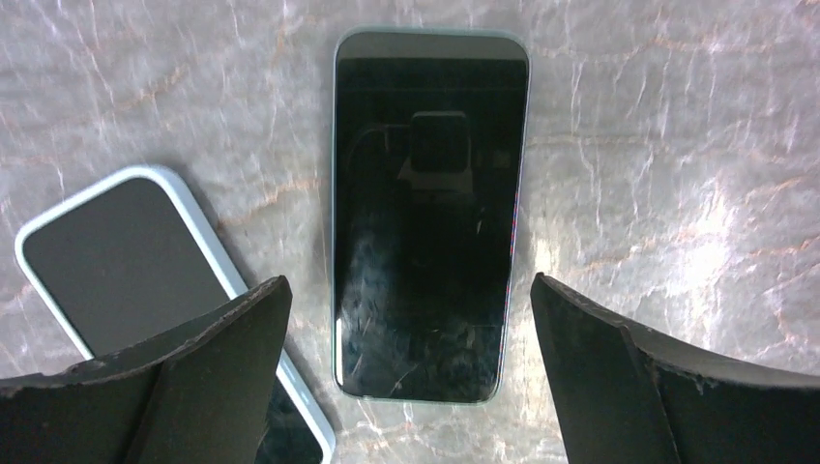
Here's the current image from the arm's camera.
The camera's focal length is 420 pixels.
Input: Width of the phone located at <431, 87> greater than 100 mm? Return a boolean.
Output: false
